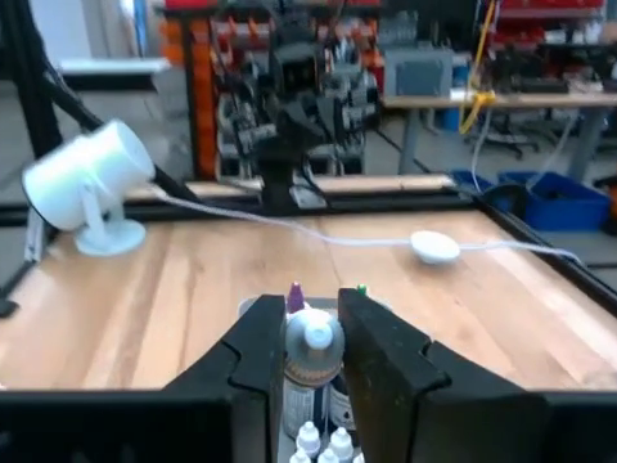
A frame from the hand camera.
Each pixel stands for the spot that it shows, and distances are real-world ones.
A straight line from point column 148, row 260 to point column 154, row 286 would be 7 centimetres long.
The photo places point column 577, row 30 at a depth of 356 centimetres.
From the viewpoint of this photo, point column 312, row 100 is 49 centimetres away.
Relative to the camera, point column 386, row 148 sits at a depth of 330 centimetres.
Compared with point column 27, row 337, point column 148, row 260 is farther from the lens by 15 centimetres.
